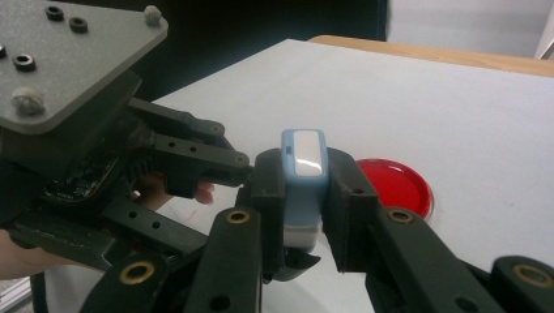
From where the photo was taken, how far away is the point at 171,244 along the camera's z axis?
106mm

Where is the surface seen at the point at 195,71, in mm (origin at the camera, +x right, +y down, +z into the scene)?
(-262, -275, 917)

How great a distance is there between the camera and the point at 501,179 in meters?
0.220

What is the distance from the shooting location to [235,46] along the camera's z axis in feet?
3.196

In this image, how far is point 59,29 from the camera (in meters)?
0.082

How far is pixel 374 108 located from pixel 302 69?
16.7cm

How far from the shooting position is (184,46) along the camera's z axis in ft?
2.855

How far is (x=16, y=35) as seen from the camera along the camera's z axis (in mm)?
77

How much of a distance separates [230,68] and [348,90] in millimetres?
243

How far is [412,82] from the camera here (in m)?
0.362

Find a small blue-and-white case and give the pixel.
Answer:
(303, 187)

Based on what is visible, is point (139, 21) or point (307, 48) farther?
point (307, 48)

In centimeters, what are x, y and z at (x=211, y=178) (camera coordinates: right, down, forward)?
(-3.3, 1.1, 14.4)

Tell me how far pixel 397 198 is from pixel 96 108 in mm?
194

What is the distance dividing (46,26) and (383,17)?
5.646 feet

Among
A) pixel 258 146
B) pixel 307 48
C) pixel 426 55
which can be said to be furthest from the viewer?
pixel 307 48

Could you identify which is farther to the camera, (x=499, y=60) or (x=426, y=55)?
(x=426, y=55)

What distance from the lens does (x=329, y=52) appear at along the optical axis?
1.619ft
